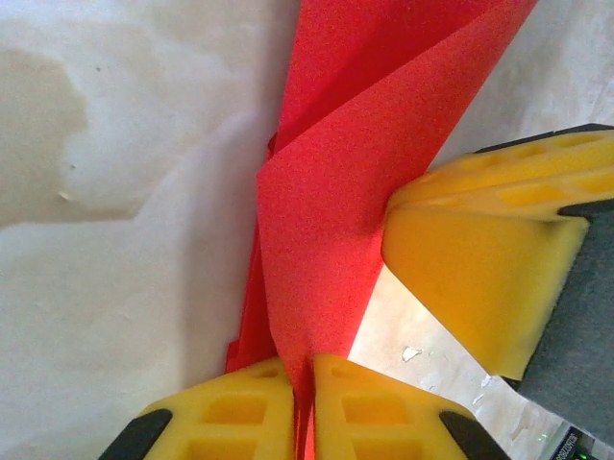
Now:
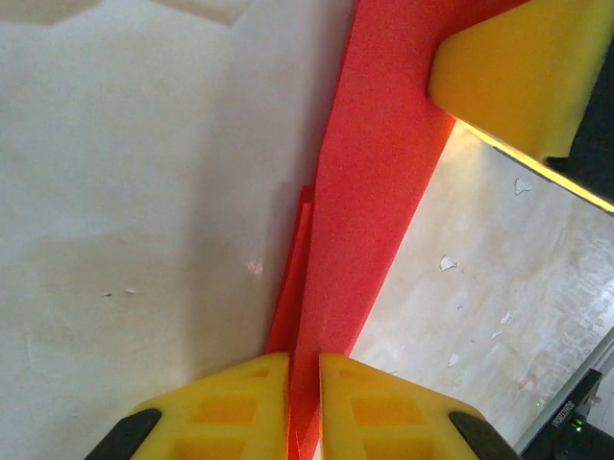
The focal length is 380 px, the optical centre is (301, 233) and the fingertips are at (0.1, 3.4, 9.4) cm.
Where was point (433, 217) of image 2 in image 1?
[388, 316]
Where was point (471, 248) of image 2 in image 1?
[434, 332]
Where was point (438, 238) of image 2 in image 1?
[396, 335]
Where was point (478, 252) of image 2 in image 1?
[442, 335]
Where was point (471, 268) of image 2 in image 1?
[438, 349]
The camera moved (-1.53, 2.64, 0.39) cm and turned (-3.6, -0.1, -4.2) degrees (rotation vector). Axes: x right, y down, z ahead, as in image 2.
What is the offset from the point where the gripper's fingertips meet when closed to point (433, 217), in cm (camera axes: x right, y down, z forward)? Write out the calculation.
Match in image 1: (388, 316)
Lens distortion: small
Without the rotation = (388, 316) rotated by (3.6, 0.1, 4.2) degrees = (382, 297)
Disparity in y = 297 − 217 = 80 px
Pixels from centre = 297 − 233 = 64 px
Depth = (focal length × move down − pixels from centre × move ahead) / disparity = (380 × 2.64 − 64 × 0.39) / 80 = (1003.2 − 24.96) / 80 = 978.24 / 80 = 12.2 cm
Right of the camera = (x − centre x) × depth / focal length = (433 − 301) × 12.2 / 380 = 4.2 cm
Down from the camera = (y − centre y) × depth / focal length = (217 − 233) × 12.2 / 380 = -0.5 cm
Offset = (right, down, depth) − fingertips = (4.2, -0.5, 12.2) − (0.1, 3.4, 9.4) = (4.1, -3.9, 2.8) cm
Is that point where the fingertips would close? no
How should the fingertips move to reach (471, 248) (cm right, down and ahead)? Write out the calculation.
Match in image 1: (434, 332)
Lens distortion: small
Without the rotation = (434, 332) rotated by (3.6, 0.1, 4.2) degrees = (426, 316)
Disparity in y = 316 − 248 = 68 px
Pixels from centre = 316 − 233 = 83 px
Depth = (focal length × move down − pixels from centre × move ahead) / disparity = (380 × 2.64 − 83 × 0.39) / 68 = (1003.2 − 32.37) / 68 = 970.83 / 68 = 14.3 cm
Right of the camera = (x − centre x) × depth / focal length = (471 − 301) × 14.3 / 380 = 6.4 cm
Down from the camera = (y − centre y) × depth / focal length = (248 − 233) × 14.3 / 380 = 0.6 cm
Offset = (right, down, depth) − fingertips = (6.4, 0.6, 14.3) − (0.1, 3.4, 9.4) = (6.3, -2.8, 4.9) cm
Is that point where the fingertips would close? no
